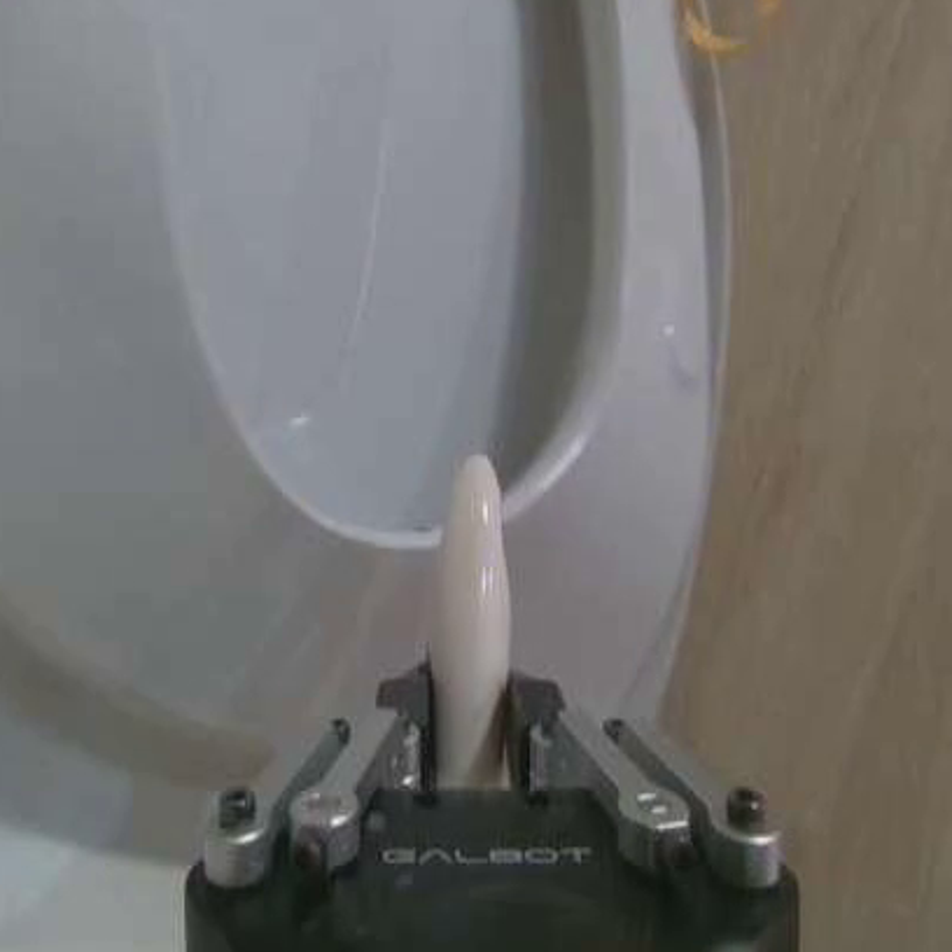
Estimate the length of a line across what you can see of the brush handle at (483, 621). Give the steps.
True size ≈ 1.9 cm
Edges: (432, 621), (512, 621)
Size in the image = 512 − 432 = 80 px
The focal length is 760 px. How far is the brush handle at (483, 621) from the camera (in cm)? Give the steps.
Distance = focal length × true size / size in the image = 760 × 1.9 / 80 = 18.1 cm
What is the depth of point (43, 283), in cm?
17.5
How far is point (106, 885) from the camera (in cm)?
22.8
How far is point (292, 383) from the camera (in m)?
0.280
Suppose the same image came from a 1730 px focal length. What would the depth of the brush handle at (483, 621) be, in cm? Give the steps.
Distance = focal length × true size / size in the image = 1730 × 1.9 / 80 = 41.1 cm
